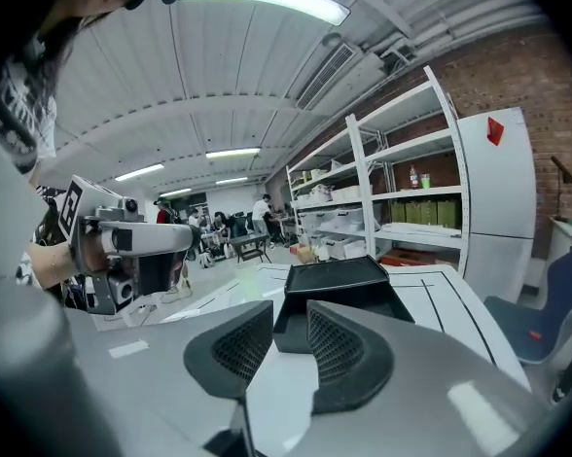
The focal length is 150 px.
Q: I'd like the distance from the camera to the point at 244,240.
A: 2.35 m
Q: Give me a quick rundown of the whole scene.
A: A workshop-style room with a white ceiling, strip lights and a brick wall on the right. A white table sits in front of the gripper, with white shelving holding bins and other items behind it. Several people are in the background, and another gripper-like device is on the left.
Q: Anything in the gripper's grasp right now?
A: No, nothing between the fingers
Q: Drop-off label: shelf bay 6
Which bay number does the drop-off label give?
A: Bay 6
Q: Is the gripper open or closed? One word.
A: Open
